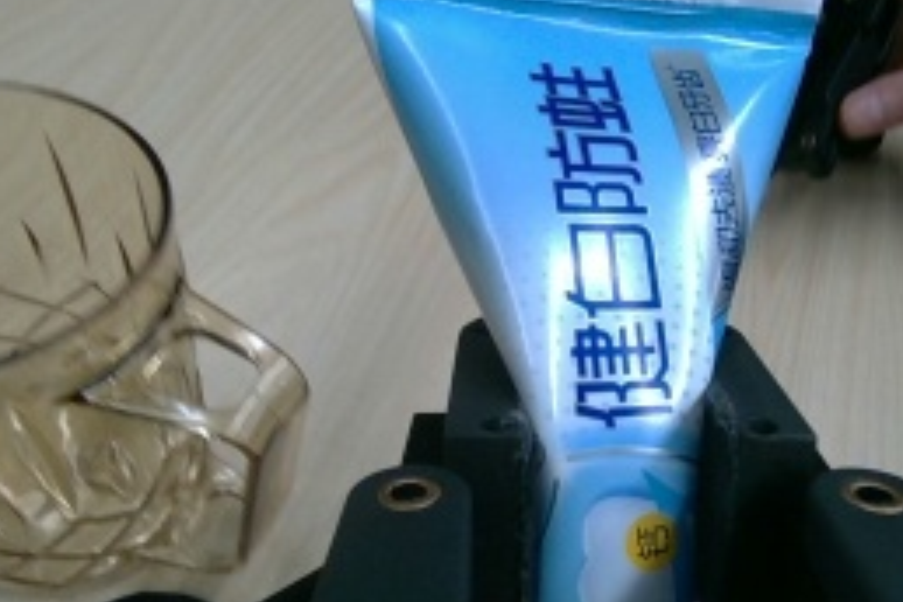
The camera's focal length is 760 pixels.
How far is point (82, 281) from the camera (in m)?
0.20
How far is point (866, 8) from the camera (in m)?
0.29
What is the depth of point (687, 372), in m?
0.09
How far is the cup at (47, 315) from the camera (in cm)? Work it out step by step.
Actual size ≈ 11.8 cm
Edges: (47, 92), (47, 586)
Size in pixels = 586 - 92 = 494 px
Depth = focal length * actual size / size in pixels = 760 * 11.8 / 494 = 18.2 cm
